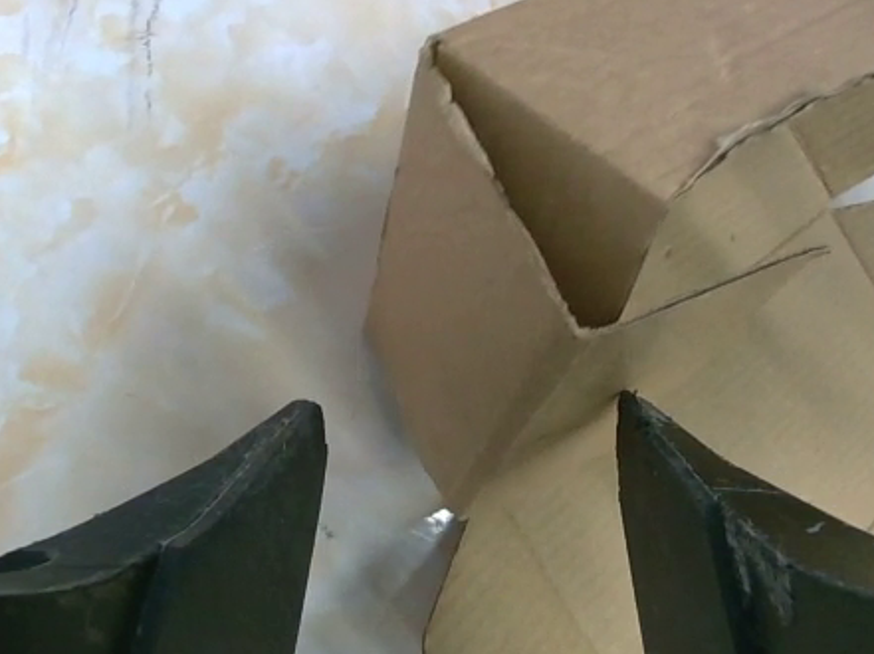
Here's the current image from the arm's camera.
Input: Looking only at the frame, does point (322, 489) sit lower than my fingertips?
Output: Yes.
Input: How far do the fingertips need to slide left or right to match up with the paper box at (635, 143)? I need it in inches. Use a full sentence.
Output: In the left-right direction, the paper box at (635, 143) is displaced from the claw by 0.9 in to the right.
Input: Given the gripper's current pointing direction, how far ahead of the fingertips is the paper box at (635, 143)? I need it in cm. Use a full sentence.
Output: Looking down the gripper's axis, the fingertips are behind the paper box at (635, 143) by 0.7 cm.
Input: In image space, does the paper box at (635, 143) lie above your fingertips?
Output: Yes.
